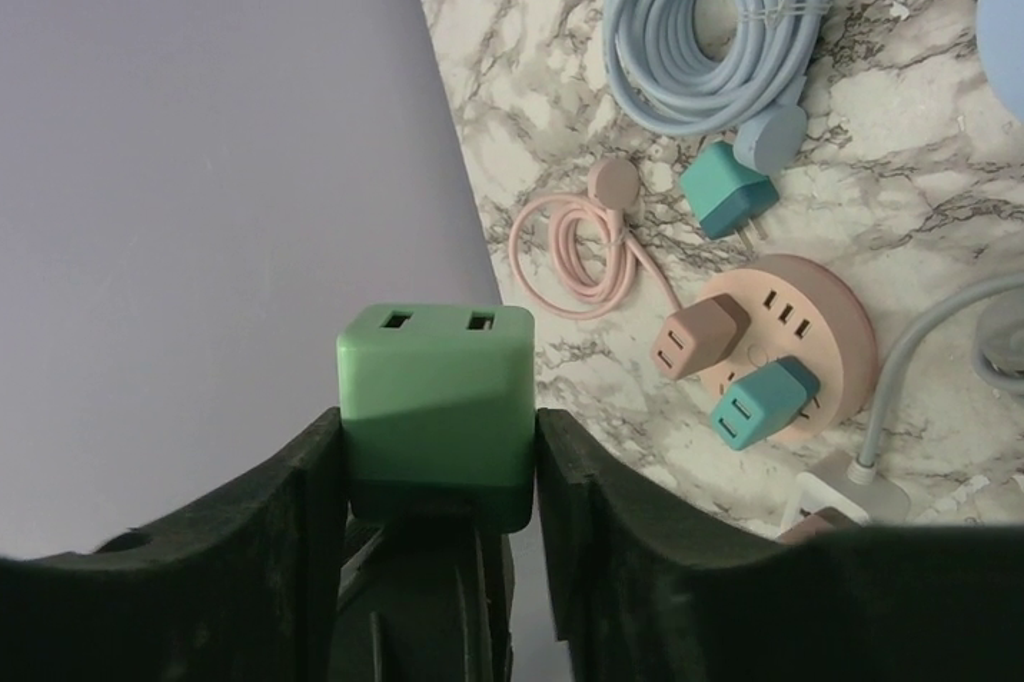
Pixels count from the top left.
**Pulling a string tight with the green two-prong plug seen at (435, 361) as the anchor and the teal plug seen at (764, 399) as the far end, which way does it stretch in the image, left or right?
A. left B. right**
B.

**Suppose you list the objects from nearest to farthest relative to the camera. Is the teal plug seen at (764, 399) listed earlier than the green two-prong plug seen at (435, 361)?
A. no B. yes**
A.

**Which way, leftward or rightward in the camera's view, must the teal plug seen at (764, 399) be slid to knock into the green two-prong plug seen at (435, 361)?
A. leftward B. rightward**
A.

